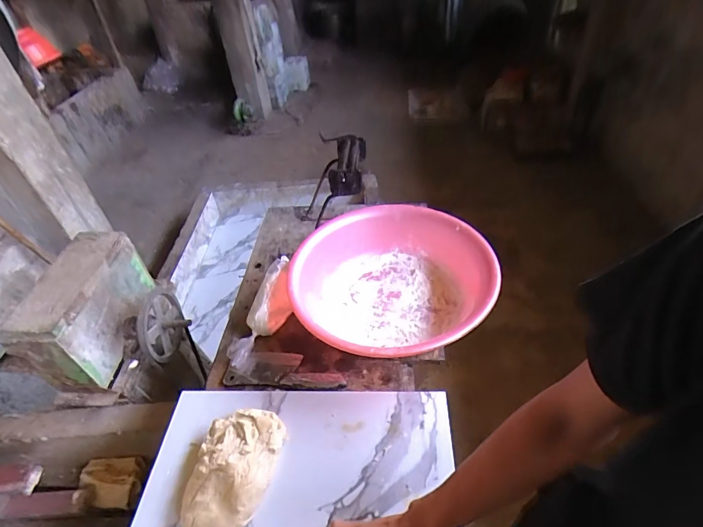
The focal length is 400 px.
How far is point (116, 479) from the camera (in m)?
0.99
